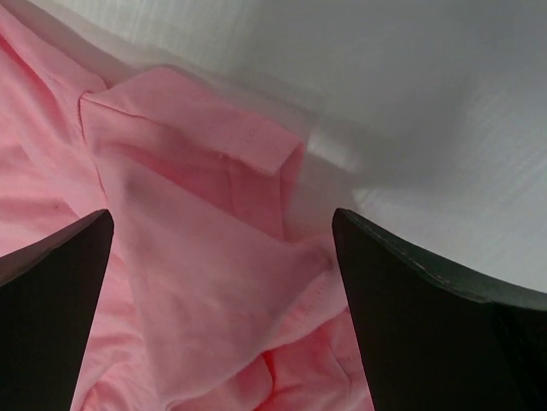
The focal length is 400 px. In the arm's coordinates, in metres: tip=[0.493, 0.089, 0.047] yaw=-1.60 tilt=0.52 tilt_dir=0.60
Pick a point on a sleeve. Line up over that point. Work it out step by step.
Sleeve: pixel (193, 117)
Going straight down, the gripper lands at: (225, 212)
Offset right in the picture ≈ -0.017 m
Offset up in the picture ≈ 0.033 m
Picture right, in the arm's axes = (cos(yaw), sin(yaw)) = (cos(-1.60), sin(-1.60)) = (-0.029, -1.000)
Picture up, in the arm's axes = (-sin(yaw), cos(yaw)) = (1.000, -0.029)
Move = offset right × picture right + offset up × picture up = -0.017 × (-0.029, -1.000) + 0.033 × (1.000, -0.029) = (0.033, 0.016) m
Goal = tip + move = (0.493, 0.089) + (0.033, 0.016) = (0.526, 0.105) m
Length of the move = √(0.033² + 0.016²) = 0.037 m
Lined up before moving (within 0.02 m)? 0.037 ≥ 0.02, so no
